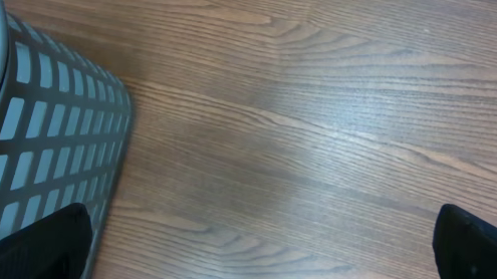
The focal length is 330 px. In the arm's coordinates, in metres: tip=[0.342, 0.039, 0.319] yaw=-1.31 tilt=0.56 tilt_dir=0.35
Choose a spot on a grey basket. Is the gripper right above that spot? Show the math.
Grey basket: pixel (33, 115)
Where the gripper would land: (269, 158)
Offset right in the image ≈ -0.157 m
Offset up in the image ≈ 0.038 m
Image right, in the arm's axes = (cos(yaw), sin(yaw)) = (cos(-1.31), sin(-1.31)) = (0.258, -0.966)
Image up, in the arm's axes = (-sin(yaw), cos(yaw)) = (0.966, 0.258)
Move = offset right × image right + offset up × image up = -0.157 × (0.258, -0.966) + 0.038 × (0.966, 0.258) = (-0.004, 0.161) m
New position = tip + move = (0.342, 0.039) + (-0.004, 0.161) = (0.338, 0.200) m
Length of the move = √((-0.004)² + 0.161²) = 0.161 m
Lined up (within 0.02 m)? 0.161 ≥ 0.02, so no
